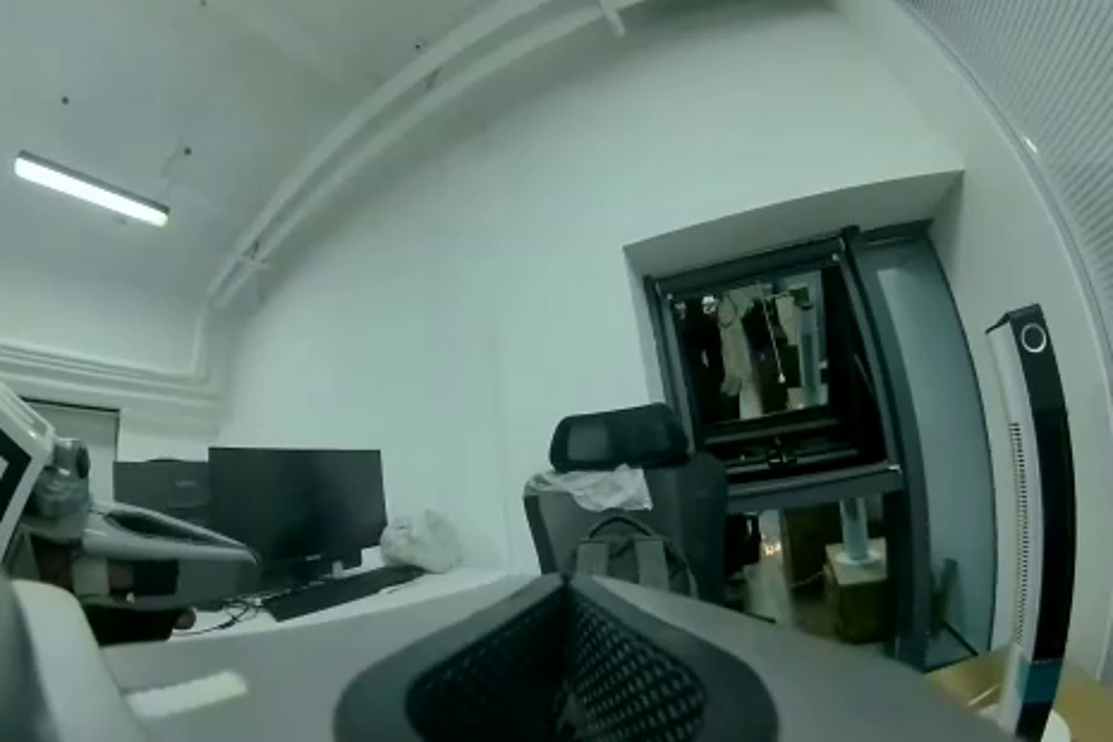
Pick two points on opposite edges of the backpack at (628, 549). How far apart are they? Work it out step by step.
Physical size ≈ 22.0 cm
Edge pixels: (582, 541), (686, 560)
Size in the image = √((686 − 582)² + (560 − 541)²) = 106 px
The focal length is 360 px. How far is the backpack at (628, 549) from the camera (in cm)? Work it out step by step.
Distance = focal length × physical size / size in the image = 360 × 22.0 / 106 = 74.7 cm
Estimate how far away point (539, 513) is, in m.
0.913
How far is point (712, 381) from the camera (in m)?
1.599
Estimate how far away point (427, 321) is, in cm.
149.5
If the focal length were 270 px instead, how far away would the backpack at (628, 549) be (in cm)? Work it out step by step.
Distance = focal length × physical size / size in the image = 270 × 22.0 / 106 = 56.0 cm
